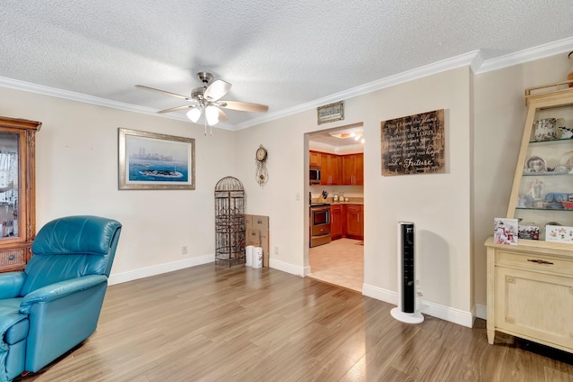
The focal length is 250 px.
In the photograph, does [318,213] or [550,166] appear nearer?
[550,166]

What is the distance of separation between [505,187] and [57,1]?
3.93 metres

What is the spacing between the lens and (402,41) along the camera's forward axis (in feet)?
7.13

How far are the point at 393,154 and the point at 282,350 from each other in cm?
230

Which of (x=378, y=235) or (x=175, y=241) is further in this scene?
(x=175, y=241)

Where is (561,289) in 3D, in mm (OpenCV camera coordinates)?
(2031, 729, 1857)

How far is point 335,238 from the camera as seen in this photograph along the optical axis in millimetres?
6715

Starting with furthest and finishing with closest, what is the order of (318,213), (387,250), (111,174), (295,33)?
1. (318,213)
2. (111,174)
3. (387,250)
4. (295,33)

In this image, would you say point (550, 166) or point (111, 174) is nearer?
point (550, 166)

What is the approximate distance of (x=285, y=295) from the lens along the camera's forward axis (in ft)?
10.5

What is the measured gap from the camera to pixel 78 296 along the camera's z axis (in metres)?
2.04

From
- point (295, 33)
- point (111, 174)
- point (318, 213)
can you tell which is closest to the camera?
point (295, 33)

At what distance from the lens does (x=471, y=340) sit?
2196 mm

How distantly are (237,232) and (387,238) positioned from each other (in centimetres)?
278

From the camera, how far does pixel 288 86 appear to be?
3.11 meters

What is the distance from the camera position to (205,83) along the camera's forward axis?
9.32ft

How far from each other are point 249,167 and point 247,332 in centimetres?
303

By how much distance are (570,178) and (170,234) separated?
4.84 metres

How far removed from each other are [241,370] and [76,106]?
3.76m

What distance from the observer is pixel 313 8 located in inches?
69.5

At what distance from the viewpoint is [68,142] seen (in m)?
3.28

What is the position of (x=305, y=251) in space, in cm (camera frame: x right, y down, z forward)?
(29, 94, 391)

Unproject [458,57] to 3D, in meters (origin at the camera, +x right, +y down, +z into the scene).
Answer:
(1.65, -1.29, 2.42)
